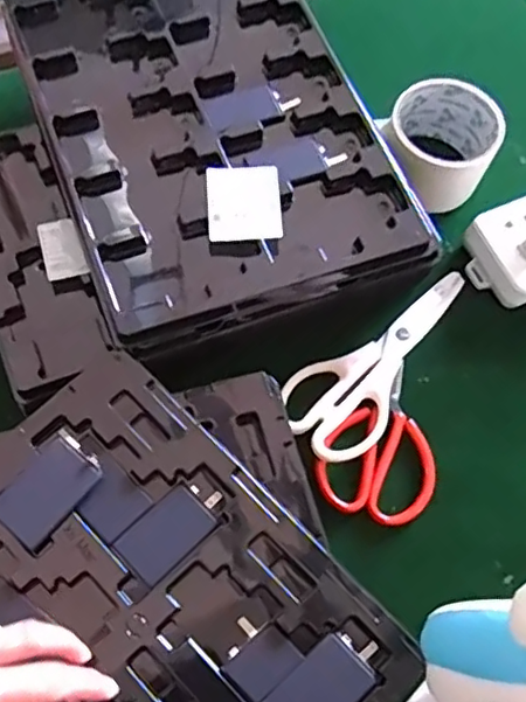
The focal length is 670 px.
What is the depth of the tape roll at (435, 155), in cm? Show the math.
Edge pixels: (410, 87), (472, 196)
True span ≈ 10.3 cm
Apparent span = √((472 - 410)² + (196 - 87)²) = 125 px
Distance from the camera = focal length · true span / apparent span = 670 · 10.3 / 125 = 55.2 cm
